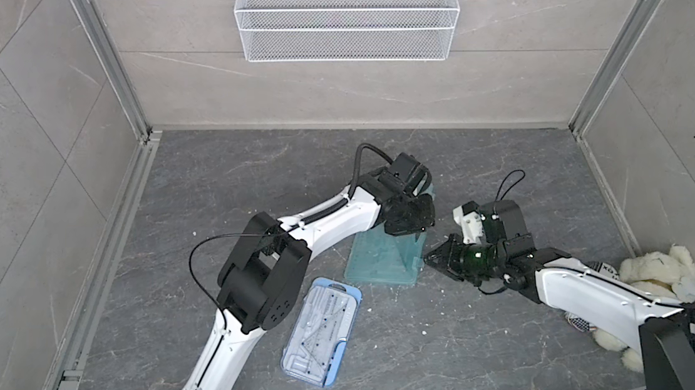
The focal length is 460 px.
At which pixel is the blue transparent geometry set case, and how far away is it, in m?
(314, 350), 0.843 m
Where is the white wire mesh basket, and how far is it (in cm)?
(379, 25), 90.2 cm
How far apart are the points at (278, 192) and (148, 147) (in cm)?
40.6
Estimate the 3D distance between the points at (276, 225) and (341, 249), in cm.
42.1
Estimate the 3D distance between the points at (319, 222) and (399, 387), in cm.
40.3
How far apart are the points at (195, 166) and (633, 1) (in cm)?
107.7
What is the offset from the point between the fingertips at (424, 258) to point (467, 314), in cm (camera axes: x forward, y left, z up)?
1.0, -8.8, -11.4
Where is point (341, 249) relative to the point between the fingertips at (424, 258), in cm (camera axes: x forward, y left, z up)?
10.1, 16.1, -0.1
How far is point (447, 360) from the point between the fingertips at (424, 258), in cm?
19.0
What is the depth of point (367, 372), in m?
0.835
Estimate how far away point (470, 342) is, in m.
0.870
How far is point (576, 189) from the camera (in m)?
1.110
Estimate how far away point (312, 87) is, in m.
1.178
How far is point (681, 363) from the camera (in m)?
0.439
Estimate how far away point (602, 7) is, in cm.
100.4
